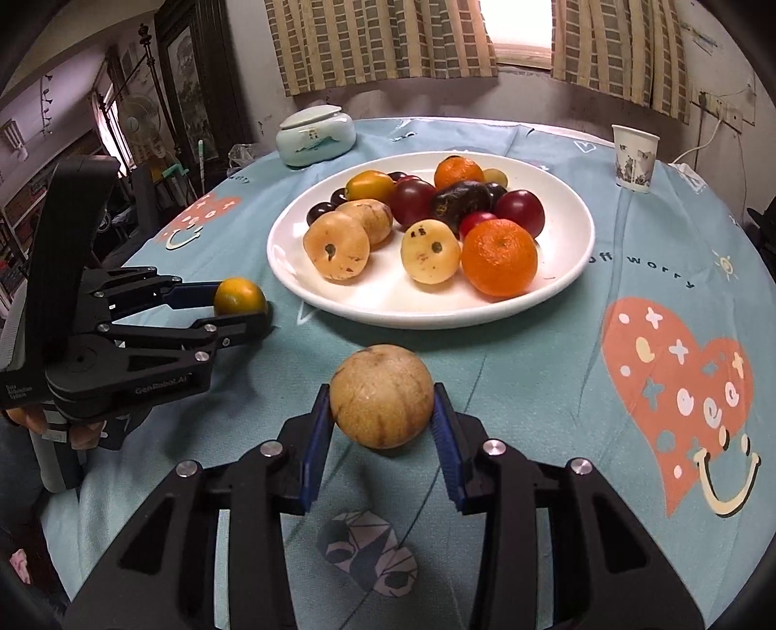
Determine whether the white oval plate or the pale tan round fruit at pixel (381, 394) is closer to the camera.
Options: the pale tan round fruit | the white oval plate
the pale tan round fruit
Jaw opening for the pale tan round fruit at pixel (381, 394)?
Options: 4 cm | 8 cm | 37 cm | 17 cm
4 cm
